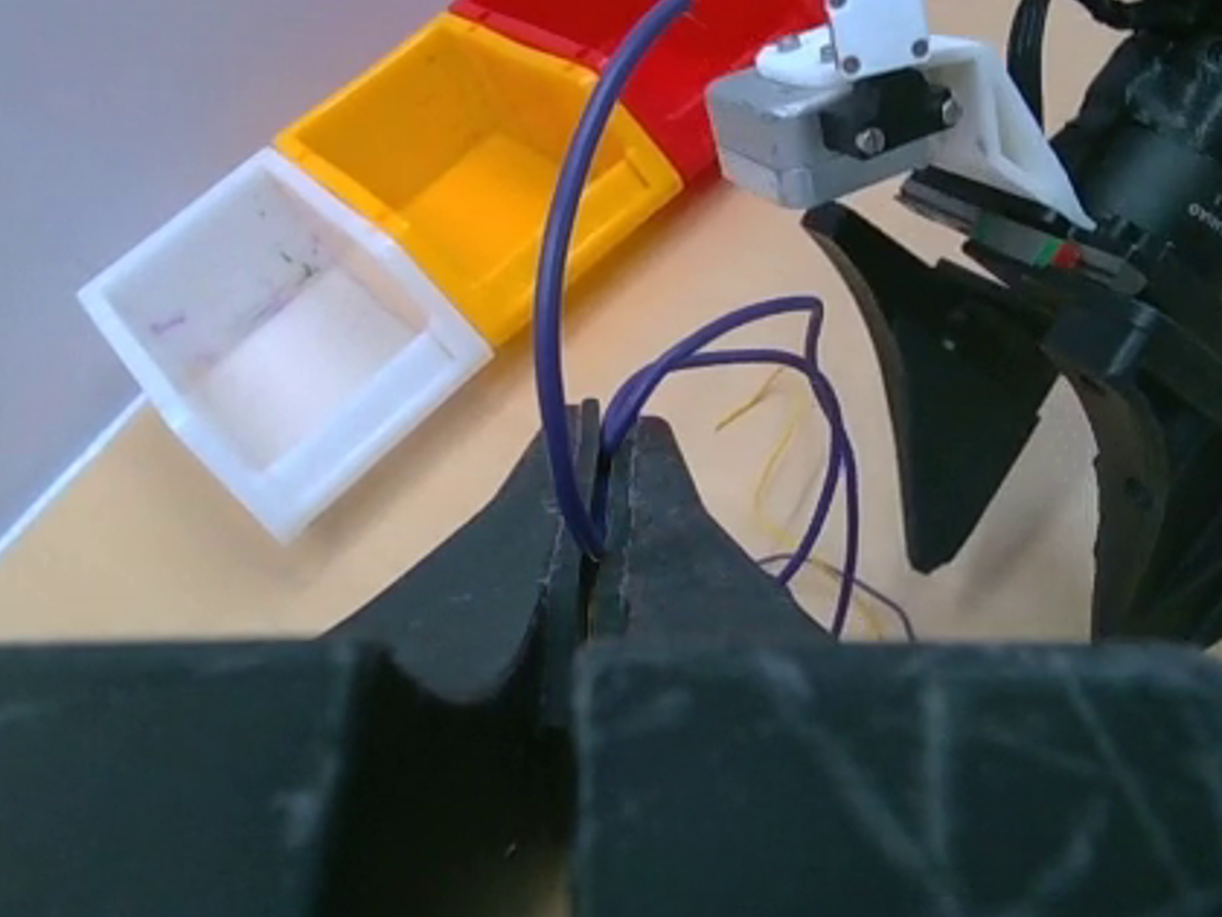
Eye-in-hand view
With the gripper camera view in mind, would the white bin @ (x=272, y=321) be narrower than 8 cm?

Nope

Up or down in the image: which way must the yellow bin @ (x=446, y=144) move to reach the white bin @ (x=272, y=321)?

Down

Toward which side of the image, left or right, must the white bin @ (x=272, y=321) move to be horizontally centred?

Right

